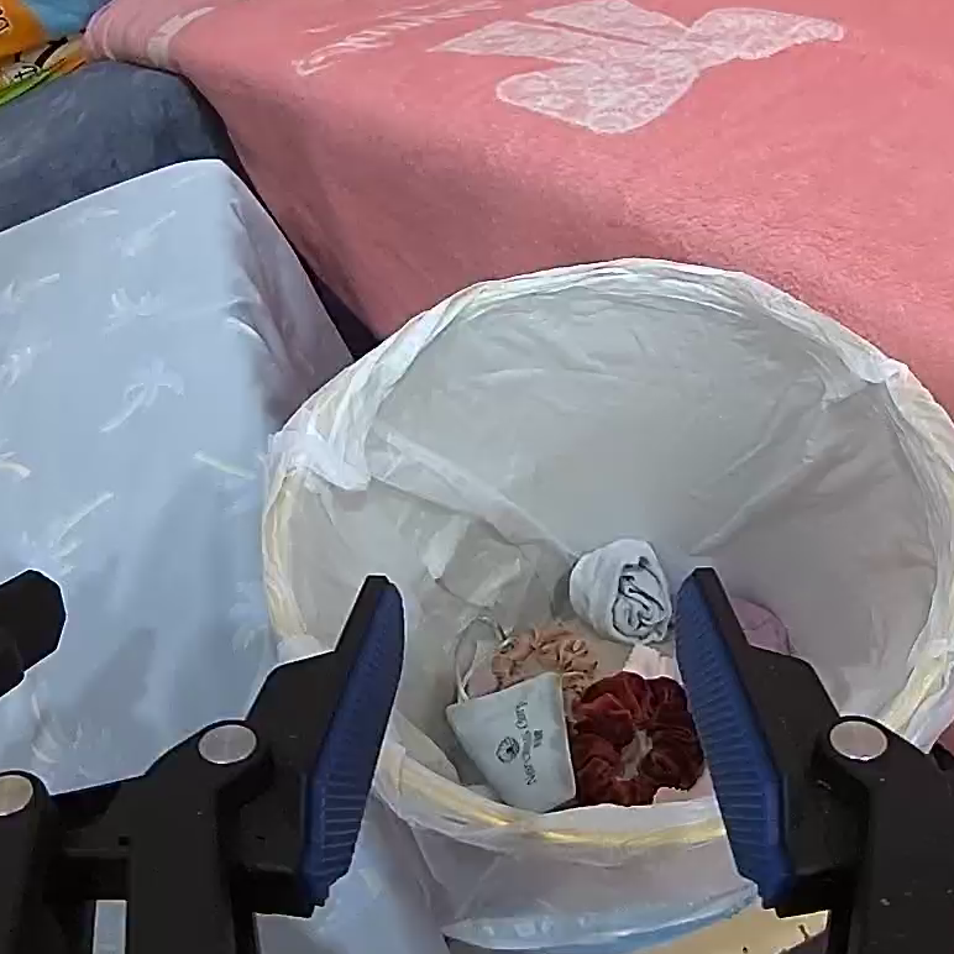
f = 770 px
In pixel coordinates with the origin at the top-left and y increasing downward, which has the larger y value: the white liner or the dark red scrunchie at (640, 733)? the dark red scrunchie
Reading the photo row by row from the bottom, which of the white liner or the pinkish scrunchie at (541, 653) would you reach first? the pinkish scrunchie
As a diptych made by cutting this image in two, which panel omits the dark red scrunchie at (640, 733), right or left? left
From the camera's view, which side of the white liner should I push, left or right, to slide it away from the pinkish scrunchie at (541, 653)? left
To line the pinkish scrunchie at (541, 653) up vertically with the white liner in the picture, must the pinkish scrunchie at (541, 653) slide to the left? no
When the rolled grey sock at (622, 591) is dragged toward the photo's centre, which side of it trails, left or right? right
